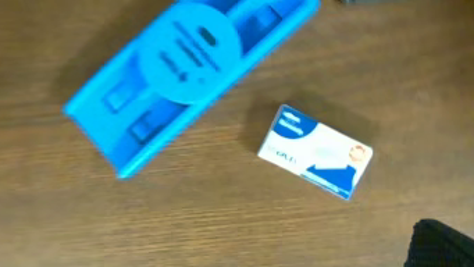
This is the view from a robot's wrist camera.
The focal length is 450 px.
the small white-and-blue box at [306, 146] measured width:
2.9 cm
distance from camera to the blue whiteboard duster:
24.1 cm
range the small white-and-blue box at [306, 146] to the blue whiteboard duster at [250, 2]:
8.2 cm
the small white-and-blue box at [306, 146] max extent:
5.2 cm
